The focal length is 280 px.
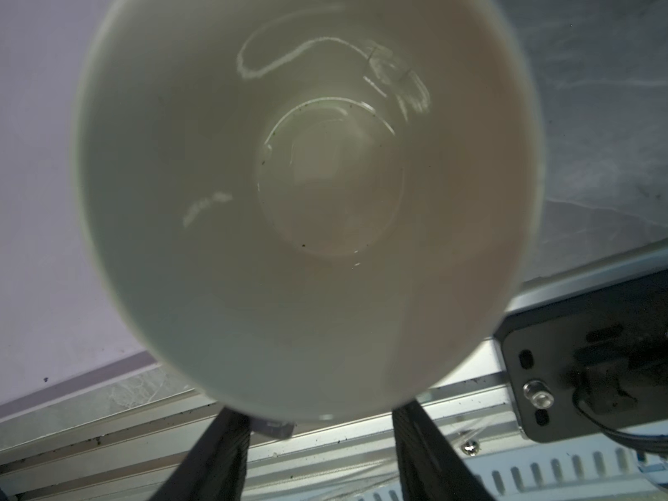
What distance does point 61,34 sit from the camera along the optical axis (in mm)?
125

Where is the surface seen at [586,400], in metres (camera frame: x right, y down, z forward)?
(0.130, 0.072, 0.152)

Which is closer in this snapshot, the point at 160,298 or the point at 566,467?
the point at 160,298

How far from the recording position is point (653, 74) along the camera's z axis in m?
0.115

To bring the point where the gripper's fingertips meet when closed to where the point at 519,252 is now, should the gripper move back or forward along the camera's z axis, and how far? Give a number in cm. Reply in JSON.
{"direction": "back", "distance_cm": 4.5}

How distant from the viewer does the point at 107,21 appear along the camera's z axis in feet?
0.148

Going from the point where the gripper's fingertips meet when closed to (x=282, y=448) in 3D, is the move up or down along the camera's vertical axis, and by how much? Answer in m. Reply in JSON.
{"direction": "down", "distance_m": 0.074}

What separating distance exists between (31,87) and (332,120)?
153mm

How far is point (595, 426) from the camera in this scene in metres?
0.156

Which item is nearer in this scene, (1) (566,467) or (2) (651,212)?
(2) (651,212)

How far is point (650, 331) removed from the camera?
0.138m

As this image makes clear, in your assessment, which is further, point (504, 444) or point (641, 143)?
point (504, 444)

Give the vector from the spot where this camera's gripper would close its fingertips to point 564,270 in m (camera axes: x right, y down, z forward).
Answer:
(0.114, -0.040, 0.044)

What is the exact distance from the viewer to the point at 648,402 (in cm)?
14.9

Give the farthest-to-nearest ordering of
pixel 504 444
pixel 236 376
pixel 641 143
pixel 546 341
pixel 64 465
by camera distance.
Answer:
pixel 64 465
pixel 504 444
pixel 546 341
pixel 641 143
pixel 236 376

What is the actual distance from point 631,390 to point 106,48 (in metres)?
0.235

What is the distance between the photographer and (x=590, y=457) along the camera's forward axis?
0.167m

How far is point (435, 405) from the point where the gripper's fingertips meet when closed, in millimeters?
102

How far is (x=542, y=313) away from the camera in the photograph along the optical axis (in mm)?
142

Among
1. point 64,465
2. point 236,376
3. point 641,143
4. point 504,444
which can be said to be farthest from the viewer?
point 64,465

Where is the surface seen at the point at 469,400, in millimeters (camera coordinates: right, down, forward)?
(77, 80, 166)

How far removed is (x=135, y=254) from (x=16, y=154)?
0.157 metres

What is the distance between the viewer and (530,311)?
0.475 ft

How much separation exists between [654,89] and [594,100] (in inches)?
0.84

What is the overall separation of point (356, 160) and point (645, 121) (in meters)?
0.119

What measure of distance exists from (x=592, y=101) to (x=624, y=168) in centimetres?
3.1

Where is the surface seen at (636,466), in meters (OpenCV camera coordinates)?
(0.168, 0.112, 0.166)
